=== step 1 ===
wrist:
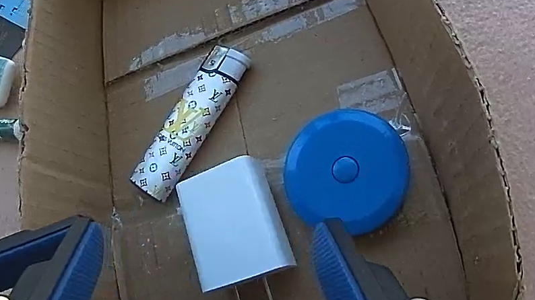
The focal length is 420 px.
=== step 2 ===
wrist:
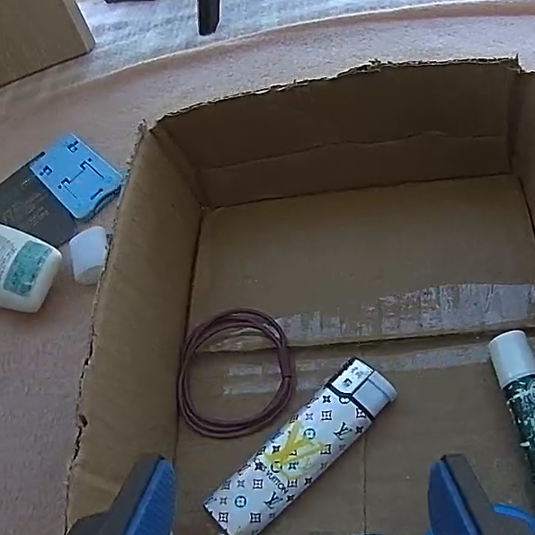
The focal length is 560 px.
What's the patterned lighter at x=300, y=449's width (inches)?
0.9 inches
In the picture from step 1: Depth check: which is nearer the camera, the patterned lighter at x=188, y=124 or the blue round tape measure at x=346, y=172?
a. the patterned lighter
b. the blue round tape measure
b.
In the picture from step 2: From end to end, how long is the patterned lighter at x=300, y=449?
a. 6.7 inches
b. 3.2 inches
b.
